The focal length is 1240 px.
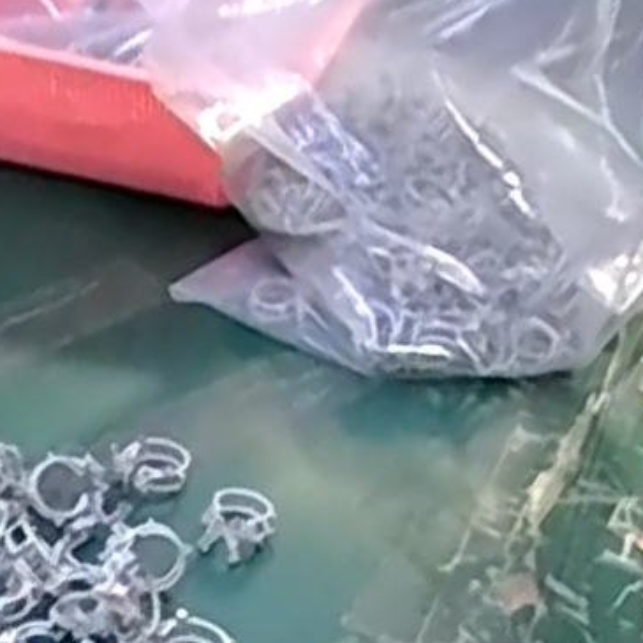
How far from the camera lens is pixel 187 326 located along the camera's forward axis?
57.8 centimetres

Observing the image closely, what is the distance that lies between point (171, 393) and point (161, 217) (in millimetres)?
147

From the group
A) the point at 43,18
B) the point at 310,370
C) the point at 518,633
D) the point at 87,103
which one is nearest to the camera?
the point at 518,633

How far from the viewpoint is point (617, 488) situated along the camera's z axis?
0.52 meters

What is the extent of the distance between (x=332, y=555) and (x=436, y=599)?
42mm

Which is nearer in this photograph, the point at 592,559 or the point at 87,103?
the point at 592,559

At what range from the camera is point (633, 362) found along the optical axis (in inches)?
23.64

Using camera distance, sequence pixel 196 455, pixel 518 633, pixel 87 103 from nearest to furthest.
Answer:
pixel 518 633
pixel 196 455
pixel 87 103

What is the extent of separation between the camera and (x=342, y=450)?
20.55 inches

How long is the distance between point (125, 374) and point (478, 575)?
17.7 cm

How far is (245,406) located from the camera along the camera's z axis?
52.6cm

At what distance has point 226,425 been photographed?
1.686 feet

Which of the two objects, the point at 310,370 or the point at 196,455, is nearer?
the point at 196,455

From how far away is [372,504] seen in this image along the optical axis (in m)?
0.49

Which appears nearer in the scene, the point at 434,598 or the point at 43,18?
the point at 434,598

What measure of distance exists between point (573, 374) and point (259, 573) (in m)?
0.20

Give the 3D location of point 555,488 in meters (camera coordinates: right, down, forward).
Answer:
(0.096, 0.069, 0.513)

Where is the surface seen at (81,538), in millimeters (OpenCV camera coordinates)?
(-88, 79, 447)

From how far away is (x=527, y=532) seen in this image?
48.8 centimetres

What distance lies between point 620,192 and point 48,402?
0.862ft

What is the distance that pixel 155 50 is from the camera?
21.24 inches

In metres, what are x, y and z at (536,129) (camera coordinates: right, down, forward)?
(0.092, -0.082, 0.564)

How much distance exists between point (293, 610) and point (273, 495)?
0.195 ft
